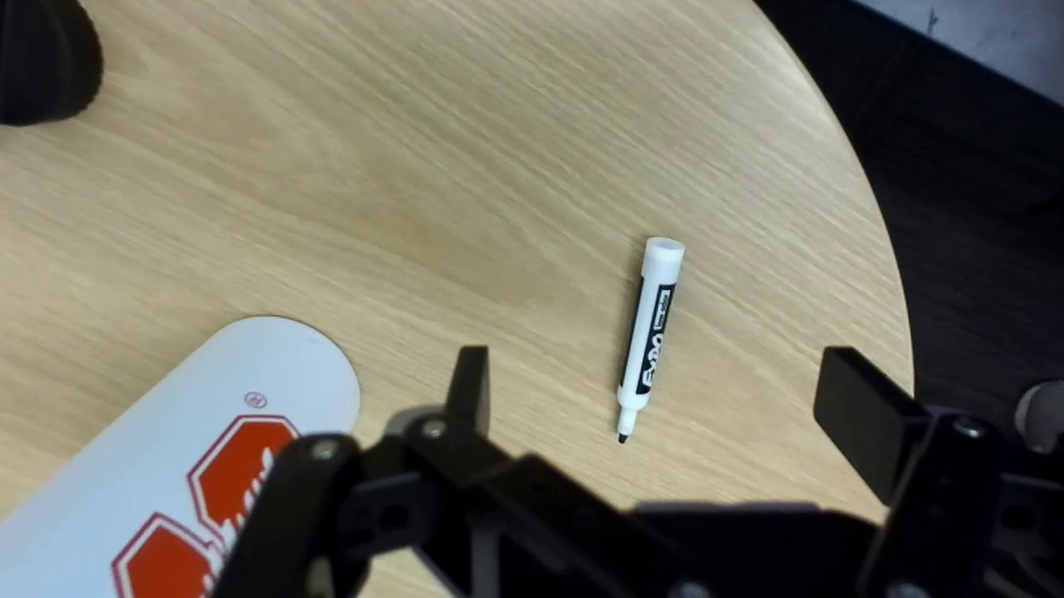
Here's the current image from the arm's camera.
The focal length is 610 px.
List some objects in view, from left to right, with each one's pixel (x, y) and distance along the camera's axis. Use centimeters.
black object: [51, 59], 25.7 cm
white expo marker: [661, 266], 28.9 cm

